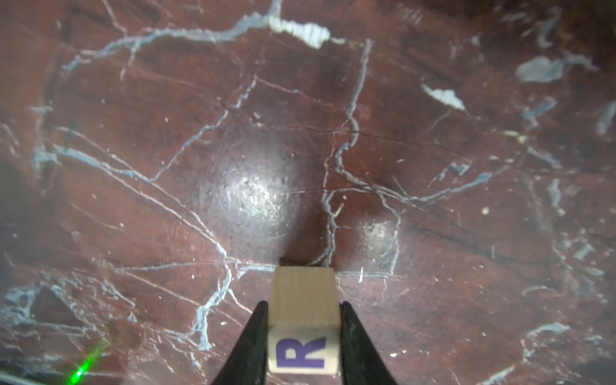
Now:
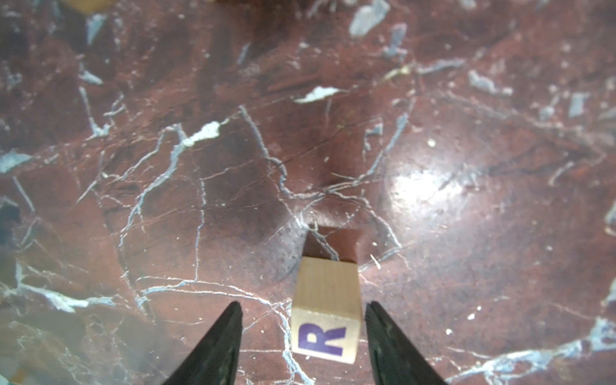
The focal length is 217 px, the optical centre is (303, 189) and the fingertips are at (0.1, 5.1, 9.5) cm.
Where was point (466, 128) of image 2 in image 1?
[515, 218]
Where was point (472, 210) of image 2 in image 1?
[464, 280]
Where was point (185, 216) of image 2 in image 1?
[198, 102]
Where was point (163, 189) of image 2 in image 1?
[194, 49]
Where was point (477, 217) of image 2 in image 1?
[463, 286]
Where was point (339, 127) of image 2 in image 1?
[435, 141]
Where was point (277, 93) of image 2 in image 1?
[413, 63]
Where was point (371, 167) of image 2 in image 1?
[428, 196]
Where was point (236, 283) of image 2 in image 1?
[203, 214]
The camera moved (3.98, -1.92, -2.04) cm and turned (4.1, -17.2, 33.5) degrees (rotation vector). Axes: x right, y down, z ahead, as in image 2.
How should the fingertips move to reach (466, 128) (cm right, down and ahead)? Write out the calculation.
In image 1: (515, 218)
Lens distortion: small
With the camera's turn undone = (515, 218) rotated by (-4.1, 17.2, -33.5) degrees = (667, 46)
Disparity in x = 667 − 466 = 201 px
Pixels from centre = 667 − 303 = 364 px
Depth = (focal length × move right − pixels from centre × move ahead) / disparity = (217 × 3.98 − 364 × (-2.04)) / 201 = (863.66 − (-742.56)) / 201 = 1606.22 / 201 = 8.0 cm
Right of the camera ≈ 6.0 cm
Down from the camera ≈ -2.1 cm
Offset = (right, down, depth) − fingertips = (6.0, -2.1, 8.0) − (0.1, 5.1, 9.5) = (5.9, -7.2, -1.5) cm
Between the fingers? no
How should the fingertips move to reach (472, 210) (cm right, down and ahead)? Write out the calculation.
In image 1: (464, 280)
Lens distortion: small
With the camera's turn undone = (464, 280) rotated by (-4.1, 17.2, -33.5) degrees = (648, 164)
Disparity in x = 648 − 472 = 176 px
Pixels from centre = 648 − 303 = 345 px
Depth = (focal length × move right − pixels from centre × move ahead) / disparity = (217 × 3.98 − 345 × (-2.04)) / 176 = (863.66 − (-703.8)) / 176 = 1567.46 / 176 = 8.9 cm
Right of the camera = (x − centre x) × depth / focal length = (472 − 303) × 8.9 / 217 = 6.9 cm
Down from the camera = (y − centre y) × depth / focal length = (210 − 189) × 8.9 / 217 = 0.9 cm
Offset = (right, down, depth) − fingertips = (6.9, 0.9, 8.9) − (0.1, 5.1, 9.5) = (6.8, -4.2, -0.6) cm
Between the fingers? no
